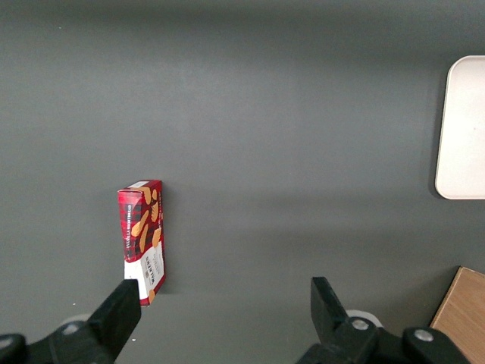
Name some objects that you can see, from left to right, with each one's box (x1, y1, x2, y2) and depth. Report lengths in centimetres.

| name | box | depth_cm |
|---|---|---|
| red cookie box | [118, 180, 165, 306] | 45.4 |
| brown wooden block | [430, 267, 485, 364] | 53.2 |
| white tray | [436, 56, 485, 199] | 54.2 |

